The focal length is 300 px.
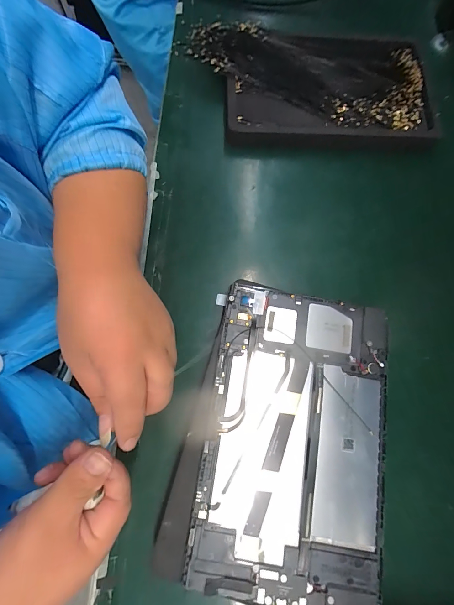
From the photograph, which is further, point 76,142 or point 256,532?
point 256,532

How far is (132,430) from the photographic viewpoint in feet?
0.603

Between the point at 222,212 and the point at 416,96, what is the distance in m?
0.276

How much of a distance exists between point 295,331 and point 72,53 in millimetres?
256

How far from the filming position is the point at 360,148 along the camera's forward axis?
346 mm

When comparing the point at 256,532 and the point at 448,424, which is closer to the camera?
the point at 256,532

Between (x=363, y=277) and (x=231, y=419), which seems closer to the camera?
(x=231, y=419)

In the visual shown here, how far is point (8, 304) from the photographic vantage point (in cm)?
19.3

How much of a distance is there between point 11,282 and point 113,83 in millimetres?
159

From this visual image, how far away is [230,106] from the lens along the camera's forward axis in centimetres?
34.4

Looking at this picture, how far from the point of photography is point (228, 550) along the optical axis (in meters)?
0.231

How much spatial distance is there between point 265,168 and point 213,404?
26.3 cm

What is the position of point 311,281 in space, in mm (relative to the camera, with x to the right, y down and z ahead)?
(88, -22, 315)

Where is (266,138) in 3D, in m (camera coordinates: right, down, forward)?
(0.045, -0.186, 0.340)

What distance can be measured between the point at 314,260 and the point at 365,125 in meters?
0.176

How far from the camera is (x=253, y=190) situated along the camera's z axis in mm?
339

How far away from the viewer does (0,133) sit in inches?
6.73

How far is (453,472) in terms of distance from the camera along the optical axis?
270 mm

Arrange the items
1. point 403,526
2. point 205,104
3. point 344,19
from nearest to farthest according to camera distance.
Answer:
point 403,526, point 205,104, point 344,19

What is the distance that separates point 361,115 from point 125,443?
41.2 centimetres

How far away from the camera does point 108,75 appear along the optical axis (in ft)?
0.694

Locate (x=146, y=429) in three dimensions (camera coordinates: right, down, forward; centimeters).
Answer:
(-7.1, 11.3, 26.8)

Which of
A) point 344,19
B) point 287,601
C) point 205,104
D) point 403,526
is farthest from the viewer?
point 344,19
